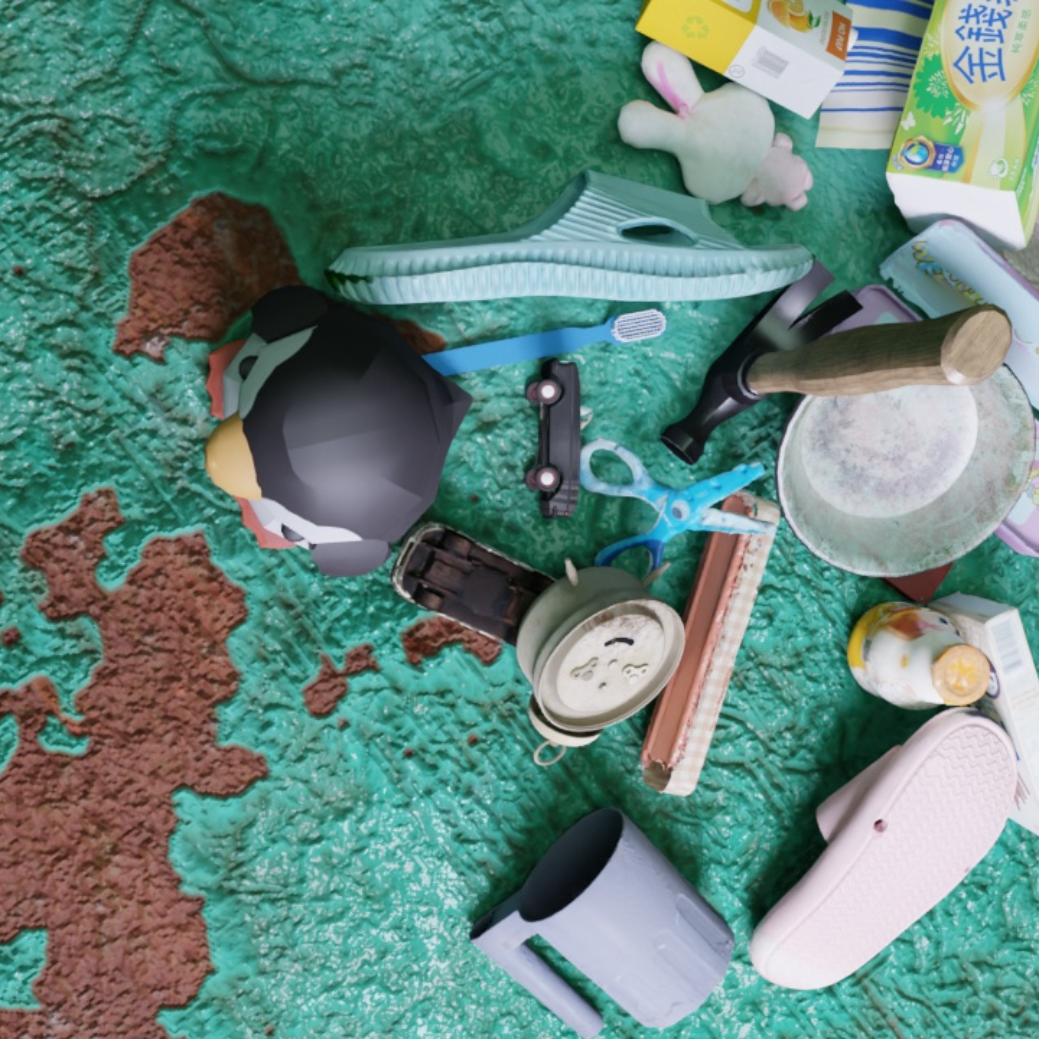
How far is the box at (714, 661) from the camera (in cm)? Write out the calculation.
Endpoints: (753, 495), (660, 792)
True span ≈ 18.6 cm
Span in the image = √((753 - 660)² + (792 - 495)²) = 311 px
Focal length ≈ 1320 px
Distance from the camera = focal length × true span / span in the image = 1320 × 18.6 / 311 = 78.9 cm
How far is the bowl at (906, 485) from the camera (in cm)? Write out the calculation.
Endpoints: (776, 467), (1030, 467)
True span ≈ 15.2 cm
Span in the image = 1030 - 776 = 254 px
Distance from the camera = focal length × true span / span in the image = 1320 × 15.2 / 254 = 79.0 cm
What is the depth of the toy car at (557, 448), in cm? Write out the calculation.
Endpoints: (554, 358), (552, 518)
True span ≈ 9.3 cm
Span in the image = √((554 - 552)² + (518 - 358)²) = 160 px
Distance from the camera = focal length × true span / span in the image = 1320 × 9.3 / 160 = 76.7 cm
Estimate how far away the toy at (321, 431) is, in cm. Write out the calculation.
Endpoints: (210, 355), (411, 528)
True span ≈ 13.3 cm
Span in the image = √((411 - 210)² + (528 - 355)²) = 265 px
Distance from the camera = focal length × true span / span in the image = 1320 × 13.3 / 265 = 66.2 cm
